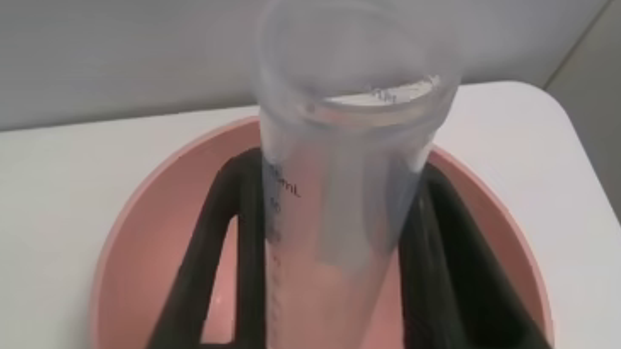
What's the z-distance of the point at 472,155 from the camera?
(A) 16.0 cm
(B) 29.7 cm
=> B
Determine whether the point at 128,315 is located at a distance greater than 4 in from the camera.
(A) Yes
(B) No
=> A
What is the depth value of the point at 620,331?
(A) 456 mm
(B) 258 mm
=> B
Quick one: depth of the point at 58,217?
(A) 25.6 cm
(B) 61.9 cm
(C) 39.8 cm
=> A
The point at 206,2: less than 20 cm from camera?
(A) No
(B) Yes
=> A
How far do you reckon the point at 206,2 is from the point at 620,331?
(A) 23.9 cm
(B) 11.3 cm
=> A
